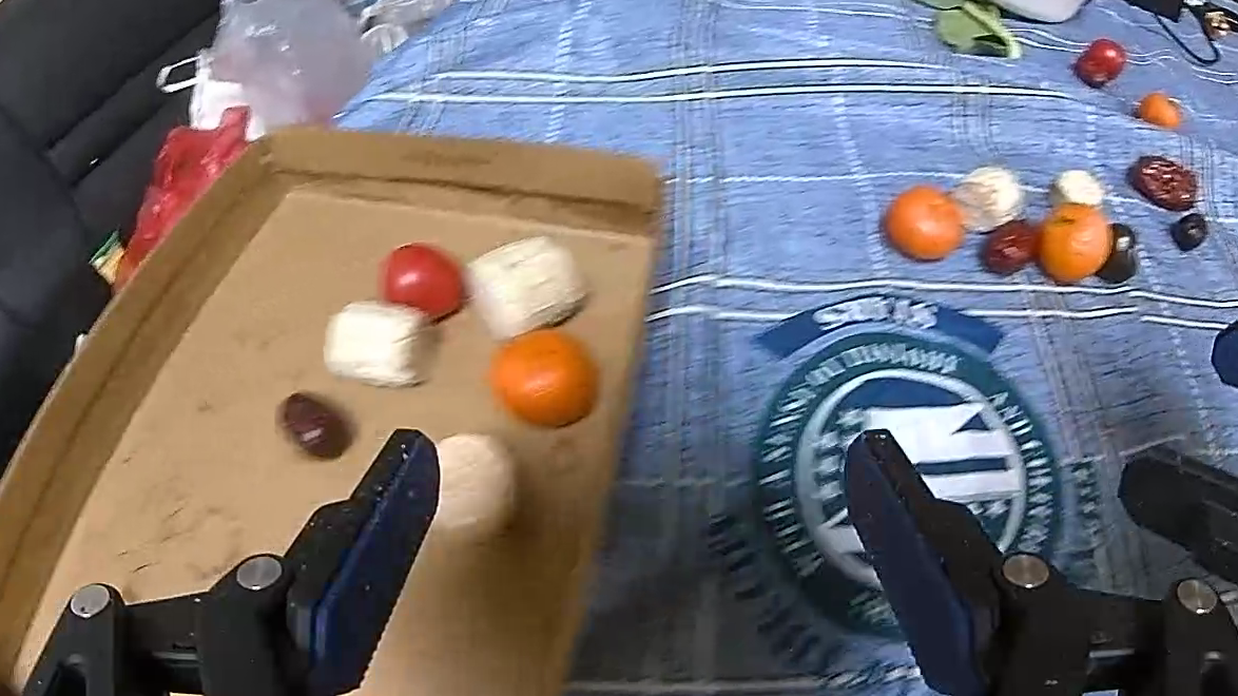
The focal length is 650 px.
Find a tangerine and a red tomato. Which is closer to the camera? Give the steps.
Tangerine: at (543, 379), depth: about 19.9 cm
Red tomato: at (422, 278), depth: about 22.8 cm
Comparison: 19.9 < 22.8
Closer to the camera: tangerine
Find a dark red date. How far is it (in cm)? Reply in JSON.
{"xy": [316, 426], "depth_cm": 18.8}
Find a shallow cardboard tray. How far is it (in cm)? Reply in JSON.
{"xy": [457, 171], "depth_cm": 27.5}
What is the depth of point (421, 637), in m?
0.16
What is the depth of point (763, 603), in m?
0.17
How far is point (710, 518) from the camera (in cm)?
19.2
